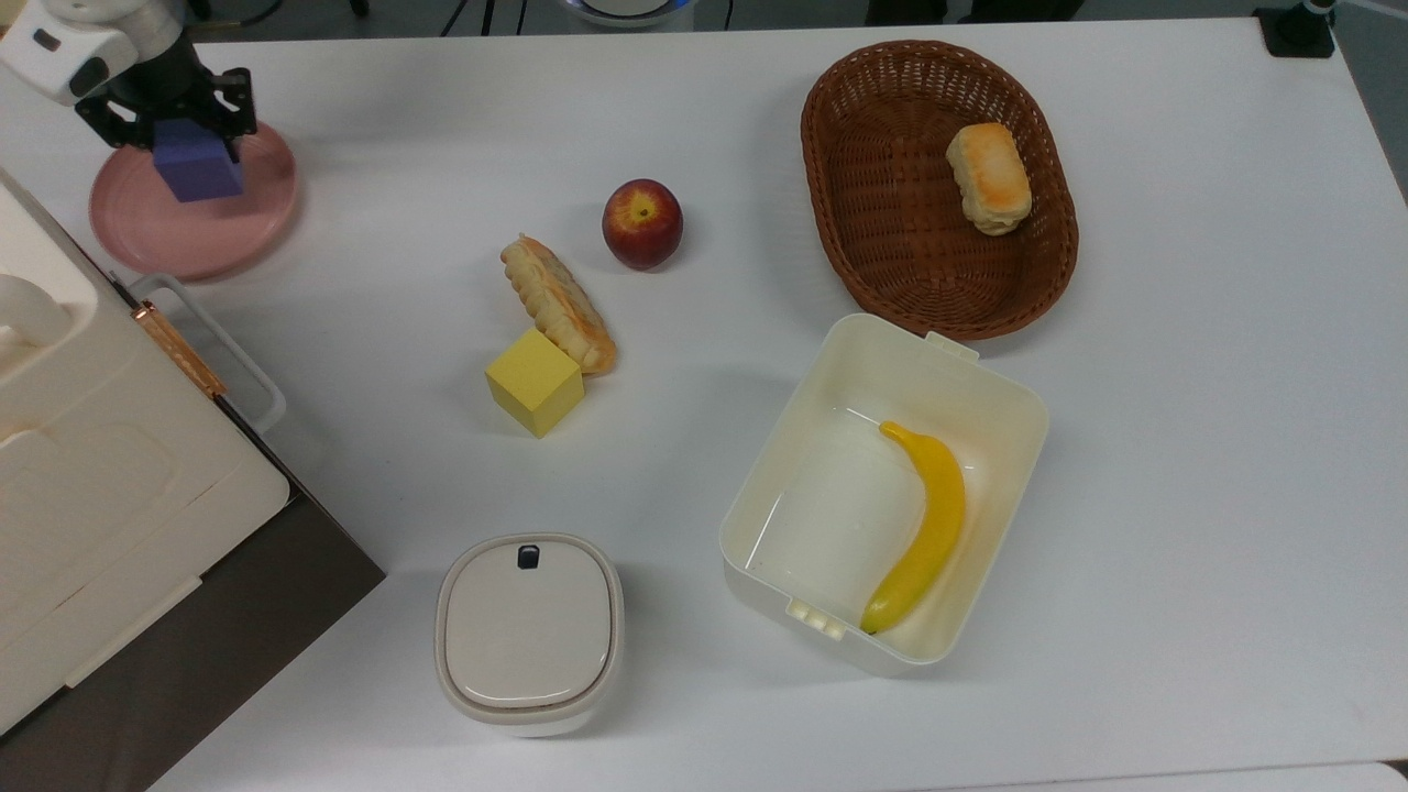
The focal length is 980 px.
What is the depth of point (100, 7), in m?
0.69
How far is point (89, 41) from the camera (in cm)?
70.2
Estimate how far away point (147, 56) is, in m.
0.74
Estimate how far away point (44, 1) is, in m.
0.69
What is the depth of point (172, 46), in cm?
76.5
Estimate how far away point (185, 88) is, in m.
0.80
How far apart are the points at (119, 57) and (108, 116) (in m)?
0.14
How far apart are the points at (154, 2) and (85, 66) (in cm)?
6.7
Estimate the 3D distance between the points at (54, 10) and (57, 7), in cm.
0.7
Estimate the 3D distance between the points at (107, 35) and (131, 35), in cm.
1.6
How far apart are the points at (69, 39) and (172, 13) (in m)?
0.07
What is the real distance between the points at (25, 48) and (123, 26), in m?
0.07
